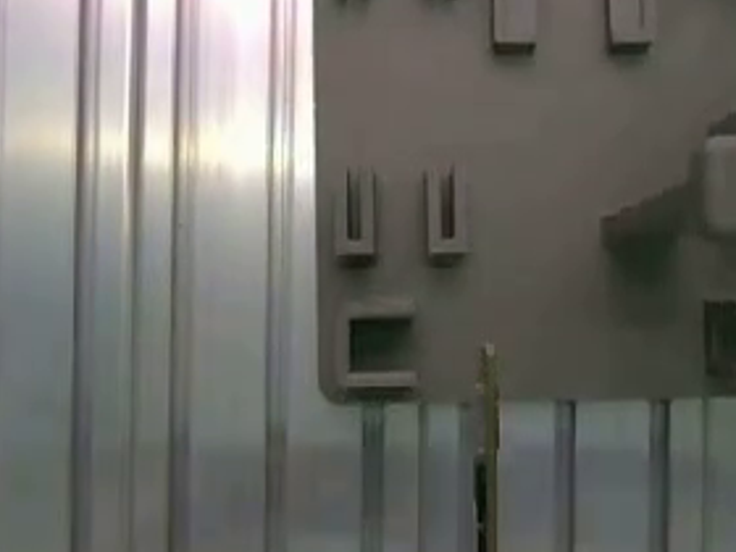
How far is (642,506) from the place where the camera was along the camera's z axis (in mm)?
424

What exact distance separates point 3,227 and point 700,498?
30.9 cm

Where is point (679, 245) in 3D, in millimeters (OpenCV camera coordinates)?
(128, -12, 422)

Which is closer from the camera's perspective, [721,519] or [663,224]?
[663,224]

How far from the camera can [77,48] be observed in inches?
17.36

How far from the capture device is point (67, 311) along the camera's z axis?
436 millimetres

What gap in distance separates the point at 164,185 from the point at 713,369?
0.777ft

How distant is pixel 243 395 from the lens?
1.416ft

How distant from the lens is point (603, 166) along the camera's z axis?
1.391 feet

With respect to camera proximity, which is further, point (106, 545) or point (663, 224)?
point (106, 545)

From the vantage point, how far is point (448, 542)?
1.396 ft

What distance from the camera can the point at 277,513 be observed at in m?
0.428

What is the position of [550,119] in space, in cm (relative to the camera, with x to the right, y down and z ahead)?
(7.5, -6.4, 42.5)

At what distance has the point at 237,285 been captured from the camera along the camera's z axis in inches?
17.10

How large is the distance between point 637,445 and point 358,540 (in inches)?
4.79

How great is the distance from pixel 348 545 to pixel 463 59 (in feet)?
0.672

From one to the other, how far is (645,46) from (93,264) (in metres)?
0.243

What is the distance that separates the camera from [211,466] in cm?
43.0

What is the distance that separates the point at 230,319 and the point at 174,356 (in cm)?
2.7

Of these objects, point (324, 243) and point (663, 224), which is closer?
point (663, 224)

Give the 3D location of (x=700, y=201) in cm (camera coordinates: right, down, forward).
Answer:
(9.4, -2.1, 28.9)
